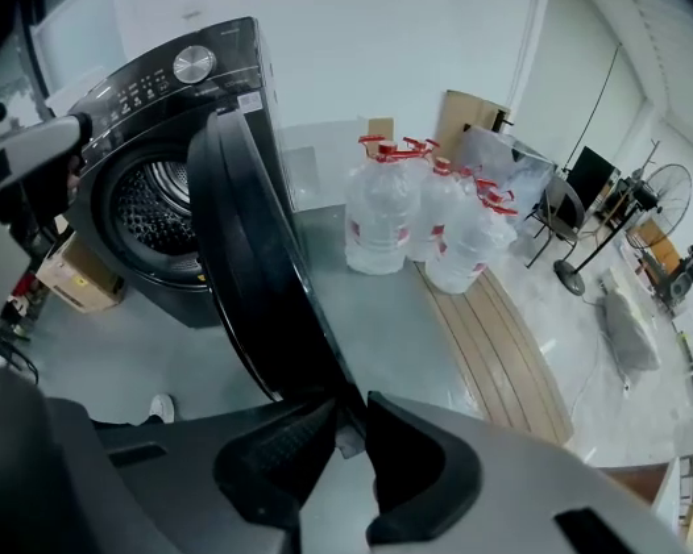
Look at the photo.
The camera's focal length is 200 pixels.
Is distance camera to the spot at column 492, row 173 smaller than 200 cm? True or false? True.
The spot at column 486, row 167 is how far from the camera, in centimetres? 104.8 cm.
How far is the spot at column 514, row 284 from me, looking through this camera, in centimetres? 122.0 cm.
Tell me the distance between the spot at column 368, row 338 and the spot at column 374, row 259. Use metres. 0.341 m.
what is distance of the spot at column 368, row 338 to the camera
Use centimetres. 76.9 cm.
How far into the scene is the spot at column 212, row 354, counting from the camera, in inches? 27.8 in.
